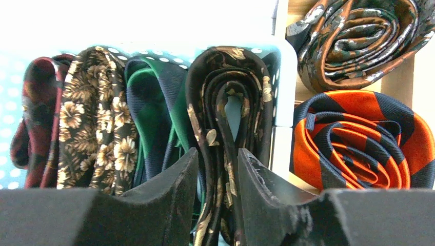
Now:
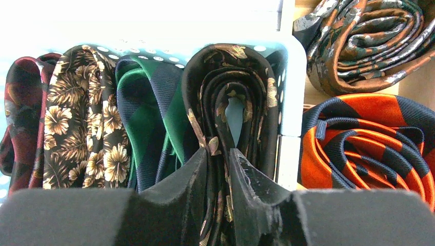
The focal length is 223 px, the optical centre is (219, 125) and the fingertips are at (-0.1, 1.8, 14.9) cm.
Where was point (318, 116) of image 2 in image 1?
[307, 109]
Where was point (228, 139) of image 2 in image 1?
[227, 132]
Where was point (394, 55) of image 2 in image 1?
[374, 57]
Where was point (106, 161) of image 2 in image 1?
[116, 152]
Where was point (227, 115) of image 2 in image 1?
[226, 110]
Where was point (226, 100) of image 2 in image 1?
[226, 97]
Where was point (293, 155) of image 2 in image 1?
[286, 143]
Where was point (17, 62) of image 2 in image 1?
[34, 62]
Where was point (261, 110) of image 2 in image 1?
[257, 106]
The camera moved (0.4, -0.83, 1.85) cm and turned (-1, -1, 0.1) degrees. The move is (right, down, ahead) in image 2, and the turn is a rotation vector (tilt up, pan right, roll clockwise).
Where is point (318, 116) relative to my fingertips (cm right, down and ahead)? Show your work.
Match in image 1: (307, 109)
Lens distortion: small
With the camera's turn undone = (307, 109) rotated by (1, 1, -0.1) degrees = (312, 105)
Disparity in y = 105 - 116 = -11 px
Pixels from centre = 105 - 125 = -20 px
Depth = (focal length * move down - pixels from centre * move ahead) / disparity = (223 * (-0.83) - (-20) * 1.85) / (-11) = (-185.09 - (-37)) / (-11) = -148.09 / (-11) = 13.5 cm
Right of the camera = (x - centre x) * depth / focal length = (318 - 219) * 13.5 / 223 = 6.0 cm
Down from the camera = (y - centre y) * depth / focal length = (116 - 125) * 13.5 / 223 = -0.5 cm
From the fingertips = (right, down, depth) - fingertips = (6.0, -0.5, 13.5) - (-0.1, 1.8, 14.9) = (6.1, -2.3, -1.4) cm
Is that point where the fingertips would close? no
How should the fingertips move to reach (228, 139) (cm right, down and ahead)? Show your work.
Match in image 1: (227, 132)
Lens distortion: small, but the parallax is too slight for a reliable depth
Estimated depth ~ 16.1 cm
Right of the camera = (x - centre x) * depth / focal length = (228 - 219) * 16.1 / 223 = 0.6 cm
Down from the camera = (y - centre y) * depth / focal length = (139 - 125) * 16.1 / 223 = 1.0 cm
From the fingertips = (right, down, depth) - fingertips = (0.6, 1.0, 16.1) - (-0.1, 1.8, 14.9) = (0.7, -0.8, 1.2) cm
Is that point where the fingertips would close? maybe
